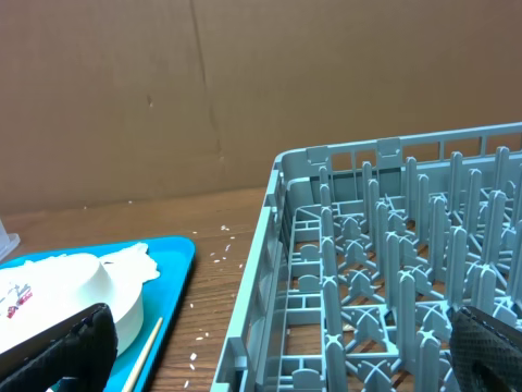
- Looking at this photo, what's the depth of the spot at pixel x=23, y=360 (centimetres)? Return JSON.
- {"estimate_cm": 6.7}
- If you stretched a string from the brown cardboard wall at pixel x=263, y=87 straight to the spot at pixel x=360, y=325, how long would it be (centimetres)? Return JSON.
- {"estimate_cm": 40.6}
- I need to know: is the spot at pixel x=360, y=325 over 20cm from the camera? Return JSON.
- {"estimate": true}
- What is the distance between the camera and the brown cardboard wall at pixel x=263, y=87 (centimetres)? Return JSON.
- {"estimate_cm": 56.8}
